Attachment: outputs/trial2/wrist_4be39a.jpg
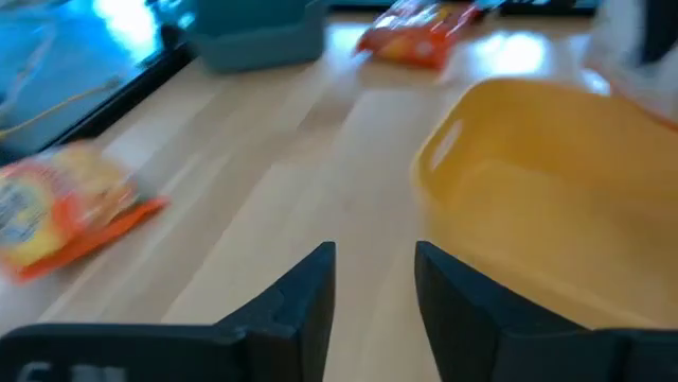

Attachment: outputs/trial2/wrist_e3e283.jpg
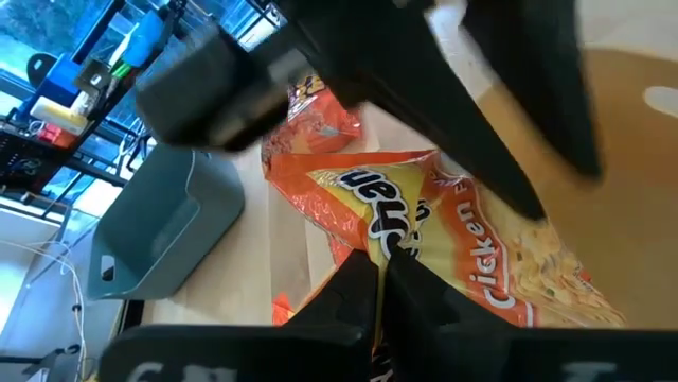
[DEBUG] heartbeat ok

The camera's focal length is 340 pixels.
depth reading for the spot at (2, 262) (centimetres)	349.7
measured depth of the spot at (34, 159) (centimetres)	177.6
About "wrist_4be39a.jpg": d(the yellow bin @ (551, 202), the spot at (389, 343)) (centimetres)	16.9
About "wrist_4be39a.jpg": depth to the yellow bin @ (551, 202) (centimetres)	26.7
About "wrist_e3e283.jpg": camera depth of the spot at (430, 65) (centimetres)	9.5
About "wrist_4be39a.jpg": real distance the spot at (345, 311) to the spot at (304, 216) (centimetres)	9.0
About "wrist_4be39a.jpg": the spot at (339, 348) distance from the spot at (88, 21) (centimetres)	434.0
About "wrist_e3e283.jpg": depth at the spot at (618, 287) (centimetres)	16.5
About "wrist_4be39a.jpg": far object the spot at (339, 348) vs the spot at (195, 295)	spot at (195, 295)
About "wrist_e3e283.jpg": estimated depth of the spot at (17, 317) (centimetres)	350.7
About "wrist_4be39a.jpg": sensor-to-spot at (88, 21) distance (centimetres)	330.7
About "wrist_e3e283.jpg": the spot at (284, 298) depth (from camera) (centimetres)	29.9
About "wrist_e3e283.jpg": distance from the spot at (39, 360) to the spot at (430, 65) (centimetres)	366.2
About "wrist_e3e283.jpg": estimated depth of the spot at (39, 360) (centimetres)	259.8
